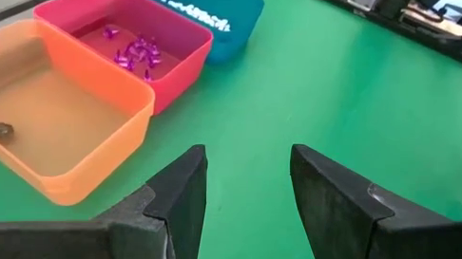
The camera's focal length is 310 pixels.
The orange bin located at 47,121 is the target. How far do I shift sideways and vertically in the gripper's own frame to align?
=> 0.206 m left; 0.080 m down
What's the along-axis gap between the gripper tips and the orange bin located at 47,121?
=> 0.221 m
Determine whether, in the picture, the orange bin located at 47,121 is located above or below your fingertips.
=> above
